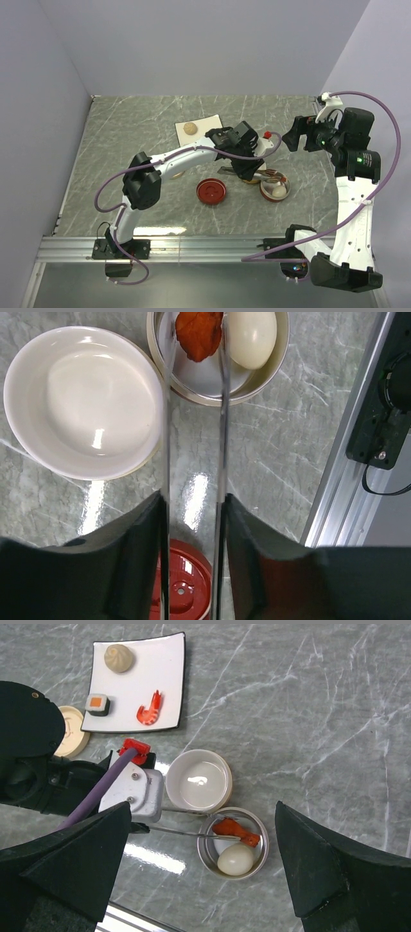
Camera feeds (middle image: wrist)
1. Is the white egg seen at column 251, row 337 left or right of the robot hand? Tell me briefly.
Hmm, right.
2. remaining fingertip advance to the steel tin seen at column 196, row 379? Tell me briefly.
About 13.4 centimetres along the axis.
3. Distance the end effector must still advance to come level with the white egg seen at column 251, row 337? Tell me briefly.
The white egg seen at column 251, row 337: 13.2 centimetres.
